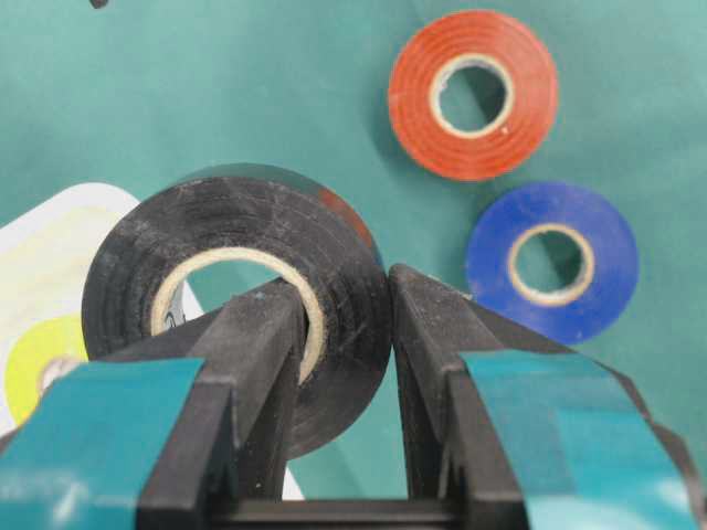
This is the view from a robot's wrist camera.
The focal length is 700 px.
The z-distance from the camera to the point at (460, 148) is 32 centimetres.
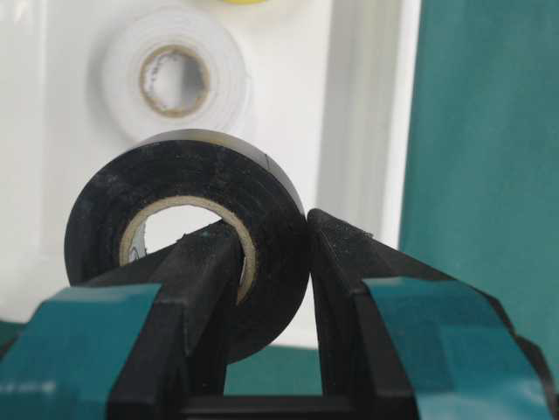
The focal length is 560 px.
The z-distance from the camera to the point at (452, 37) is 30 centimetres.
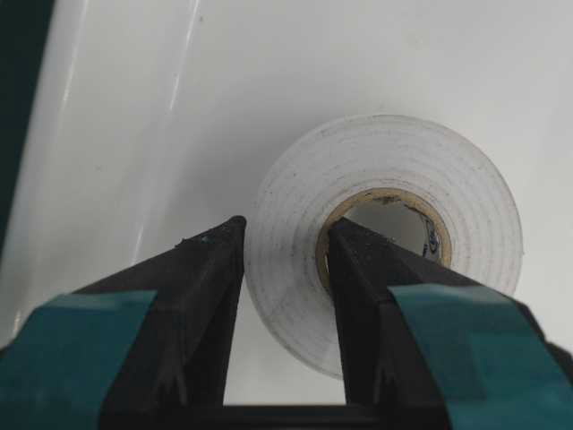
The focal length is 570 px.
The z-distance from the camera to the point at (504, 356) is 7 centimetres.
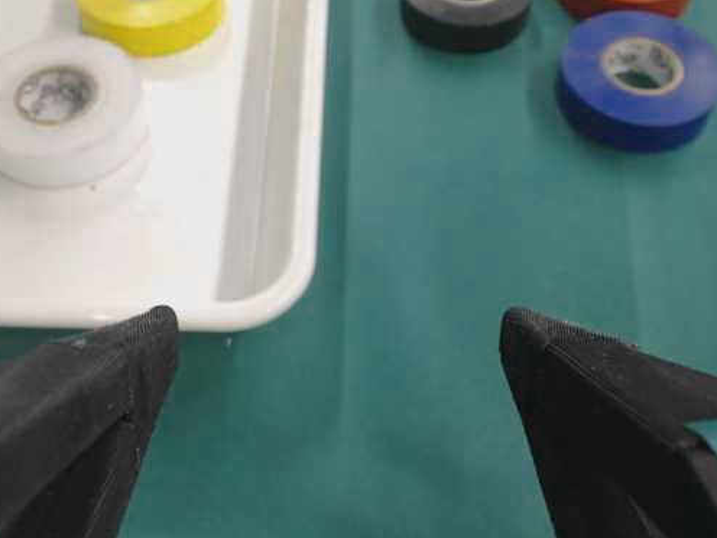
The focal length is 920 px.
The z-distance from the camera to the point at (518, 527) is 33 centimetres.
